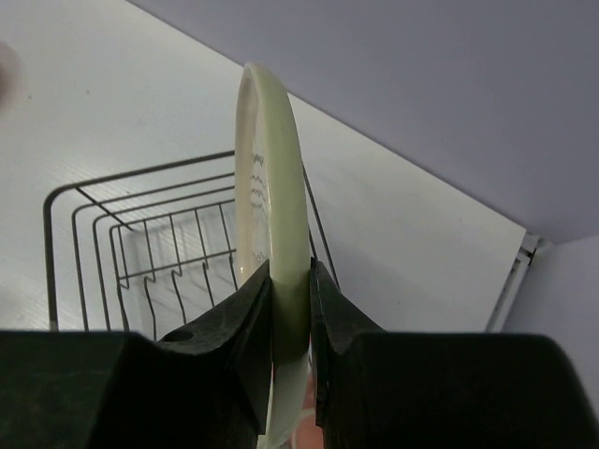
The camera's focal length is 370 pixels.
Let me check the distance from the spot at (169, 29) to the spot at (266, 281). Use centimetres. 52.9
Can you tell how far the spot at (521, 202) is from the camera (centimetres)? 45.3
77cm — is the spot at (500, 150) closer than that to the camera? Yes.
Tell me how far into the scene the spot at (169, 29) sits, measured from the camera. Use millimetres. 519
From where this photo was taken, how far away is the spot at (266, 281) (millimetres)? 117
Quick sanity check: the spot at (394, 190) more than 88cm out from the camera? No.
